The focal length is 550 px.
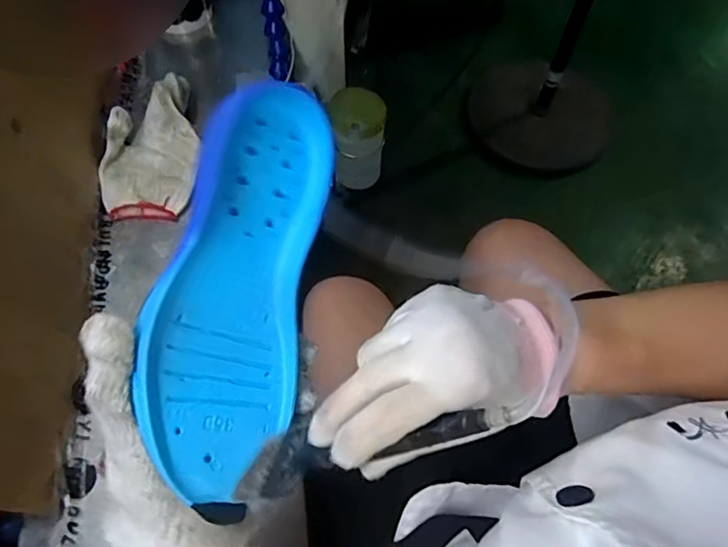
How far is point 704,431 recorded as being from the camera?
269 mm

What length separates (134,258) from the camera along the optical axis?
57.6 centimetres

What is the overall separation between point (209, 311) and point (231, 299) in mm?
14

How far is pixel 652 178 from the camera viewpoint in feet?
5.016

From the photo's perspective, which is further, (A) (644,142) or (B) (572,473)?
(A) (644,142)

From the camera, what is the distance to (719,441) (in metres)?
0.261

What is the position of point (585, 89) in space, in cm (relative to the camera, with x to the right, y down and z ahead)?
(60.9, -50.6, 152.3)

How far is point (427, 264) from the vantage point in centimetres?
39.5

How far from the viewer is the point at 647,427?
0.946 ft

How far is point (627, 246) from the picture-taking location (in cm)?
142.9

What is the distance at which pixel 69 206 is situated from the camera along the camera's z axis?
54.4 centimetres

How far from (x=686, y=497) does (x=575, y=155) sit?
1.391m

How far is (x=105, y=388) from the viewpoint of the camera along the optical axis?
286 mm

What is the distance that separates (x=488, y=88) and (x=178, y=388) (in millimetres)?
1444

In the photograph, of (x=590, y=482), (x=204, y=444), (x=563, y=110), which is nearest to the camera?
(x=590, y=482)

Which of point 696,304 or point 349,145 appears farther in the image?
point 349,145

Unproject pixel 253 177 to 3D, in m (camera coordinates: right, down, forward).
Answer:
(-0.067, -0.058, 0.336)

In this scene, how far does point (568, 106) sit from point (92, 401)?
4.925ft

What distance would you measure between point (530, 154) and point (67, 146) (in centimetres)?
118.6

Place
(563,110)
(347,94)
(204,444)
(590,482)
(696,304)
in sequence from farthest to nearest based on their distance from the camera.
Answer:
(563,110), (347,94), (696,304), (204,444), (590,482)

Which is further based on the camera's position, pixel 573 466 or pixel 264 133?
pixel 264 133

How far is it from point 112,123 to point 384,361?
0.479 m

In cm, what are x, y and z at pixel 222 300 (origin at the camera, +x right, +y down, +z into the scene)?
(-8.2, 1.6, 32.3)
